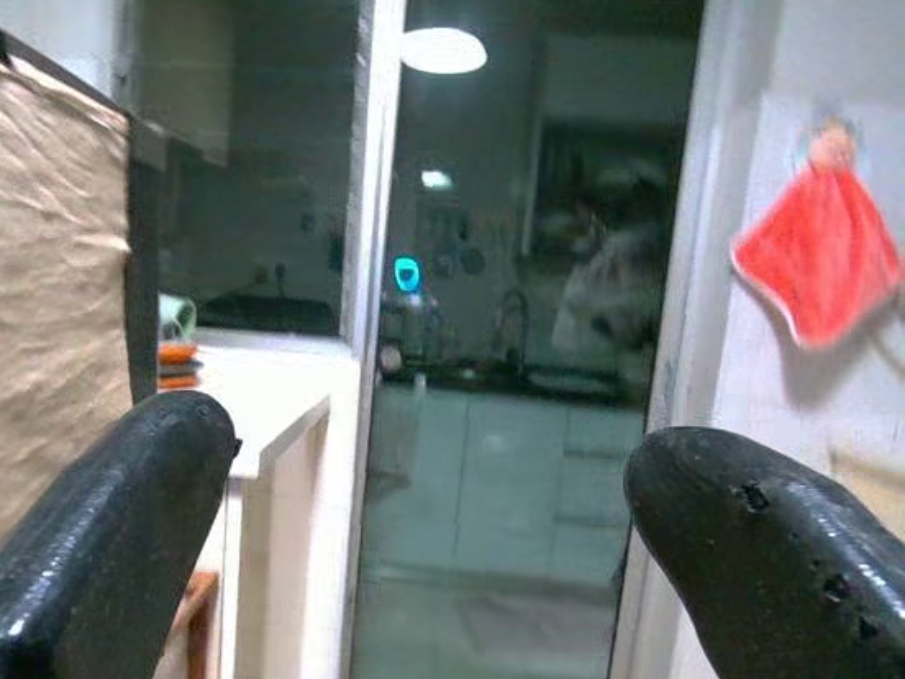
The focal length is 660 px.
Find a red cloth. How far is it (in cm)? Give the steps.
Pixel: (820, 246)
Edge pixels: (783, 191), (882, 303)
Size in pixels = √((882 - 783)² + (303 - 191)²) = 149 px
Actual size ≈ 21.5 cm
Distance from the camera = focal length · actual size / size in pixels = 660 · 21.5 / 149 = 95.2 cm
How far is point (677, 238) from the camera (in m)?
1.115
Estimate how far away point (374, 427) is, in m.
1.294
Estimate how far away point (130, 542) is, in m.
0.070
